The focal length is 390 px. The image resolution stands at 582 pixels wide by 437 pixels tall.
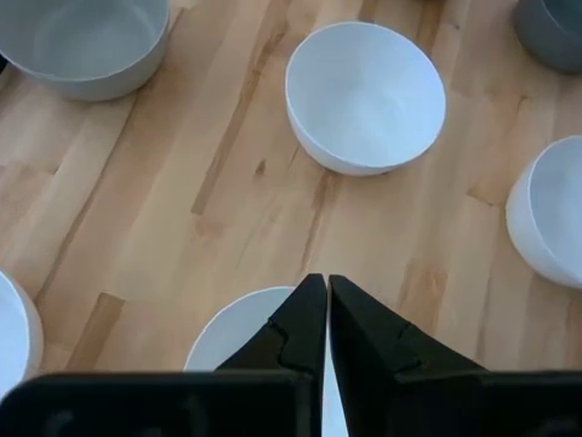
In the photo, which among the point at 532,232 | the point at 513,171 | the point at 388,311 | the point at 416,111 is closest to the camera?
the point at 388,311

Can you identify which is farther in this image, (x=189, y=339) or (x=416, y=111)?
(x=416, y=111)

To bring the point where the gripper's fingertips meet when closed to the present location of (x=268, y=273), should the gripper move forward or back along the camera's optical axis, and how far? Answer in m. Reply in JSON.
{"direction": "forward", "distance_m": 0.263}

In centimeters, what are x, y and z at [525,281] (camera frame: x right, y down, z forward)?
(24.5, 6.5, 40.7)

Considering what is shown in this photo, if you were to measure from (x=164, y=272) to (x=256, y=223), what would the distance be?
3.81 inches

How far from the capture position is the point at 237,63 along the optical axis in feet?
1.410

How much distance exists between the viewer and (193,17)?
43.8 centimetres

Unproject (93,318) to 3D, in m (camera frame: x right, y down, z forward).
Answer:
(-0.173, 0.088, 0.341)

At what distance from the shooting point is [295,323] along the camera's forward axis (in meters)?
0.073

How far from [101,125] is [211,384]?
0.414 meters

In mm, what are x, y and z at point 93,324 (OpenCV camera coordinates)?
(-172, 93, 340)

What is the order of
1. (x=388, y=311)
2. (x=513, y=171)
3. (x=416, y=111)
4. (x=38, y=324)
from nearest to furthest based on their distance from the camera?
(x=388, y=311), (x=38, y=324), (x=416, y=111), (x=513, y=171)

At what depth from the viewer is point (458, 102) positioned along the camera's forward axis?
456 mm

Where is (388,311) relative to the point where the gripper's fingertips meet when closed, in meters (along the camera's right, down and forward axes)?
(0.009, -0.002, -0.032)

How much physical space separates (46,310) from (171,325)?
0.354ft

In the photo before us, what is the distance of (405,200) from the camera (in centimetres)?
41.3

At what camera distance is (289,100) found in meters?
0.368

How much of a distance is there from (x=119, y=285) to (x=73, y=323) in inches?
1.90

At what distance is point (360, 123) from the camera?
0.425m

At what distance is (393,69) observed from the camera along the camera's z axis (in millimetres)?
415

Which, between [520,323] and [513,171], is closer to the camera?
[520,323]

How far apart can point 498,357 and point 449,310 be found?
0.066 metres

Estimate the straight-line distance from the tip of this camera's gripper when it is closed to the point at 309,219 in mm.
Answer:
284

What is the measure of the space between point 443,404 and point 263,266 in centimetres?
33.5

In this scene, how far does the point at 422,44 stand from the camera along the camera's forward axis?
47.3cm

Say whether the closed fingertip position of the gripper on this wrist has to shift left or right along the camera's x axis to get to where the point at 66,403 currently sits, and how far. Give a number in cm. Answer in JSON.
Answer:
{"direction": "left", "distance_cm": 3.0}

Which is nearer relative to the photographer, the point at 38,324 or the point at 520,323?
the point at 38,324
